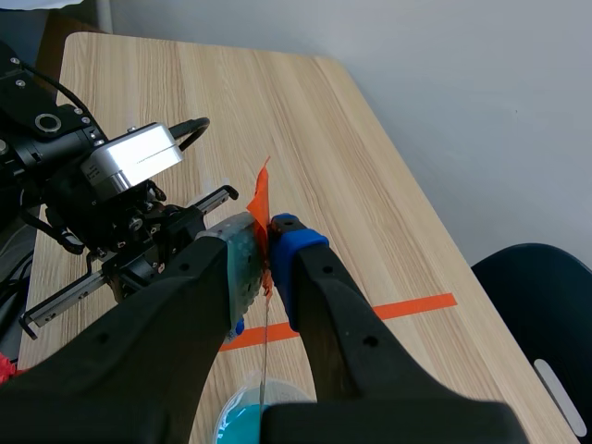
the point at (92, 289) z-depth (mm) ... 236
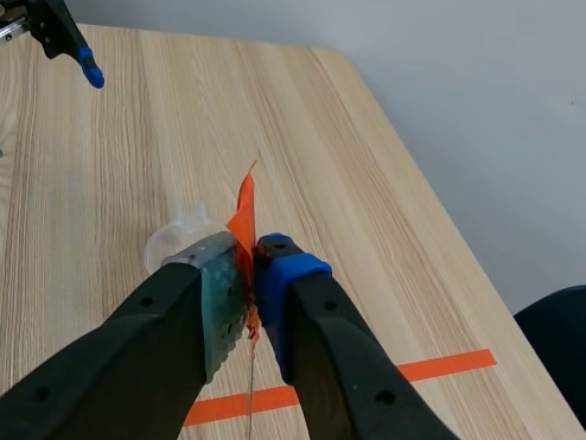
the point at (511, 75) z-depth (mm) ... 845
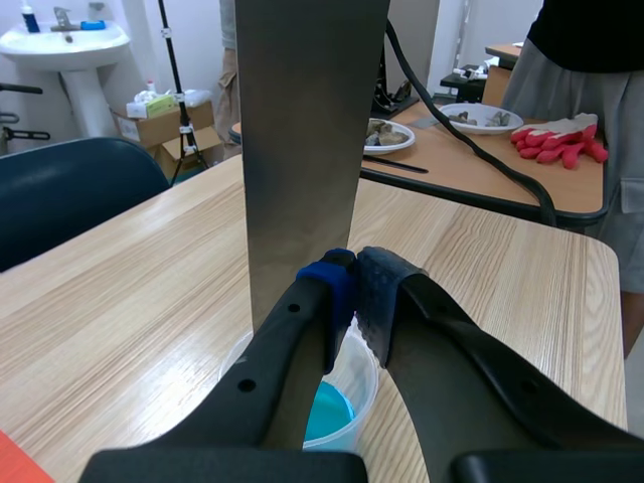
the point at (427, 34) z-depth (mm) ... 2537
